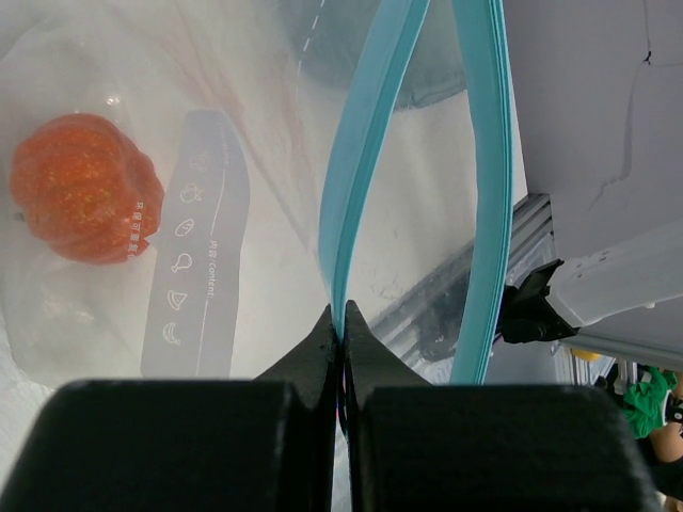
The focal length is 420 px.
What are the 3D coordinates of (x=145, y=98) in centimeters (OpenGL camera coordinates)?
(-13.7, 10.8, -28.7)

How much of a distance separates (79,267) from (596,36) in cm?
72.2

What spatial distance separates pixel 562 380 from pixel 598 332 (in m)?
0.143

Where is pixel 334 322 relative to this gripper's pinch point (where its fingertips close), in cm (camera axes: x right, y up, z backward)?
(-0.1, -0.2, 3.2)

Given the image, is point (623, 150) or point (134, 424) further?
point (623, 150)

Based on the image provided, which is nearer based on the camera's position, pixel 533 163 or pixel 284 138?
pixel 284 138

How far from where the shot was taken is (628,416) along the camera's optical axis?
1.251 metres

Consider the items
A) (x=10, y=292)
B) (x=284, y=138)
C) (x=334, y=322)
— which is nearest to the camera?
(x=334, y=322)

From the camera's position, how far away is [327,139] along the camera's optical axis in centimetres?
39.9

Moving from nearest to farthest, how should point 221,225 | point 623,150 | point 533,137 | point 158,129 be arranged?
1. point 158,129
2. point 221,225
3. point 623,150
4. point 533,137

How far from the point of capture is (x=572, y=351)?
0.887 metres

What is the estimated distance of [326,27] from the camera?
389mm

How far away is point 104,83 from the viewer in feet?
0.882

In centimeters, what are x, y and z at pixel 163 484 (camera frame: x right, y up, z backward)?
(-1.3, -1.6, -2.9)

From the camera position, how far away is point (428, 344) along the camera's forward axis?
21.02 inches

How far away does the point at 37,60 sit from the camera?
24.4cm

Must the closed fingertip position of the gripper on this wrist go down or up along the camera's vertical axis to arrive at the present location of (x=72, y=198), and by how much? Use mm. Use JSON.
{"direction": "up", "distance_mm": 47}

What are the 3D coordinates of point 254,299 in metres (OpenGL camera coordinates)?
(-0.076, -0.038, -0.357)

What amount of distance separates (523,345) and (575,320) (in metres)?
0.300

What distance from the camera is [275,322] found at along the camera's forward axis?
1.225 feet

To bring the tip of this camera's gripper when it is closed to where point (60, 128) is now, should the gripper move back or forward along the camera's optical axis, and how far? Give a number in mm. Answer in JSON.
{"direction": "forward", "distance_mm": 81}

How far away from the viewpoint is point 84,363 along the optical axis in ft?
0.889

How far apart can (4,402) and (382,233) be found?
1.139ft

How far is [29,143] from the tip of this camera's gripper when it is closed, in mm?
203

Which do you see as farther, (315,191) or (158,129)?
(315,191)

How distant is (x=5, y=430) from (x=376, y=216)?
0.349 metres

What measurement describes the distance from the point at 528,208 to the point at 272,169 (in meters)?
0.533
